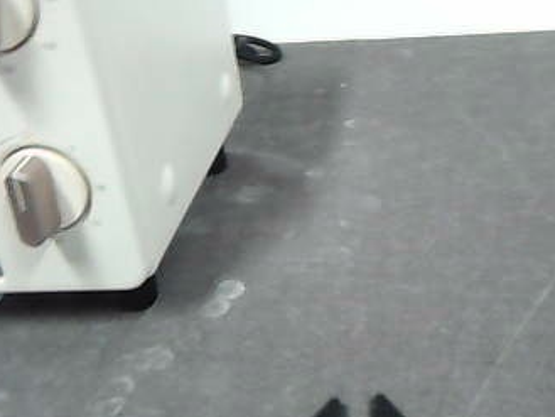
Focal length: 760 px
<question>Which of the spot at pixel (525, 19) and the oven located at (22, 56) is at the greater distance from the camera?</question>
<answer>The spot at pixel (525, 19)</answer>
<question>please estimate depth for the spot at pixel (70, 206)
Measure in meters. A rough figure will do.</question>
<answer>0.32 m</answer>
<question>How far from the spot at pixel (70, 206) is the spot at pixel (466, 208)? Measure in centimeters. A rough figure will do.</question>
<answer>21 cm</answer>
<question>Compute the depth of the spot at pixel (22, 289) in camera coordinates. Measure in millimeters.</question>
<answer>349 mm</answer>
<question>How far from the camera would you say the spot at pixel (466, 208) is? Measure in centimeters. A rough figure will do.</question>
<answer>42 cm</answer>
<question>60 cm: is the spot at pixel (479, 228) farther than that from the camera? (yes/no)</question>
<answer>No</answer>
